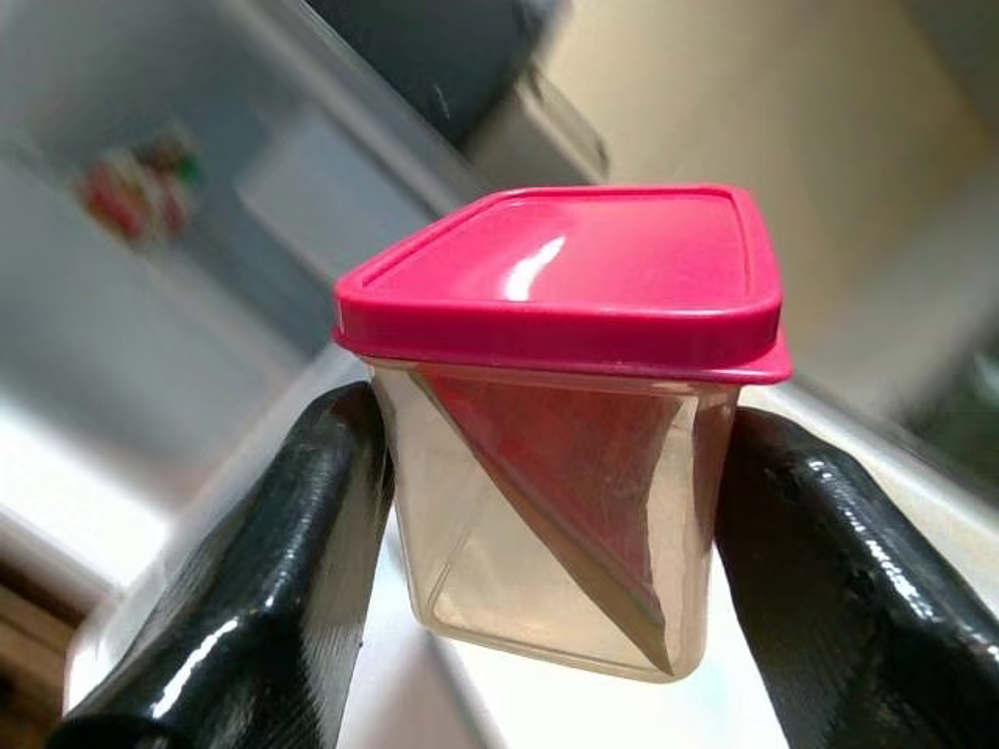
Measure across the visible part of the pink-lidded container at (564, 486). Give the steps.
Real size: about 10.2 cm
Edge pixels: (561, 188), (567, 663)
Size in the image = sqrt((567 - 561)^2 + (663 - 188)^2) = 475 px
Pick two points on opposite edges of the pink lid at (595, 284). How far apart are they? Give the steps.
Real size: about 5.8 cm
Edge pixels: (337, 284), (779, 284)
Size in the image = 779 - 337 = 442 px
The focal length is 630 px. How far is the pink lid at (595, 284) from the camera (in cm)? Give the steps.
Distance = focal length * real size / size in the image = 630 * 5.8 / 442 = 8.3 cm
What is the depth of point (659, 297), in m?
0.075
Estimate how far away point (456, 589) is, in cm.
11.5
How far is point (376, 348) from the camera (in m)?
0.082
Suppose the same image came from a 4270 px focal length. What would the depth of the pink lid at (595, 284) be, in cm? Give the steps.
Distance = focal length * real size / size in the image = 4270 * 5.8 / 442 = 56.0 cm
